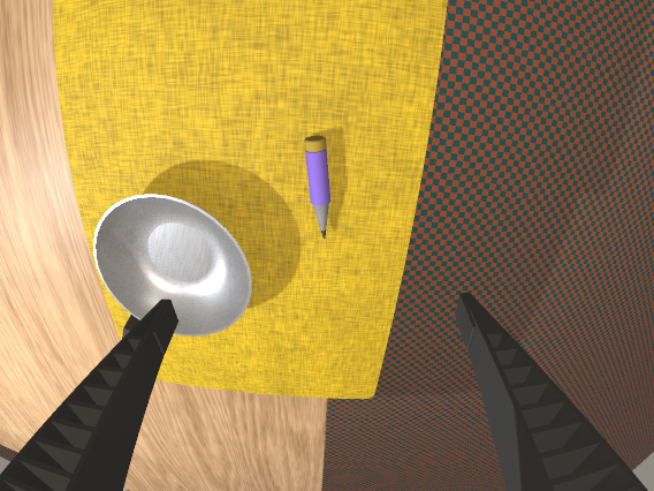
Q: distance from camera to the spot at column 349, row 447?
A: 233 centimetres
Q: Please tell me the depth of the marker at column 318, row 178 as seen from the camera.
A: 33 centimetres
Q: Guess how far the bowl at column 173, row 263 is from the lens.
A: 40 centimetres
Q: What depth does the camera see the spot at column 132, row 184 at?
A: 35 centimetres
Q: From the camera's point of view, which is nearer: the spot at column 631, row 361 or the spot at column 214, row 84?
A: The spot at column 214, row 84
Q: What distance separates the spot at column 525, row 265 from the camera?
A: 151 centimetres
